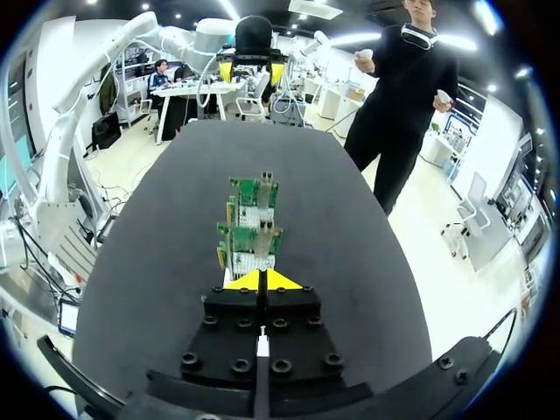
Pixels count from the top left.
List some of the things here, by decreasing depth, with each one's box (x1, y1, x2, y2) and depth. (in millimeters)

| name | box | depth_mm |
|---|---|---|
| white desk | [304, 78, 324, 100] | 4512 |
| white desk | [318, 86, 341, 120] | 3308 |
| white desk | [334, 97, 363, 138] | 2601 |
| white office chair | [235, 72, 270, 119] | 2325 |
| white office chair | [140, 99, 158, 136] | 2194 |
| white desk | [153, 80, 247, 144] | 1739 |

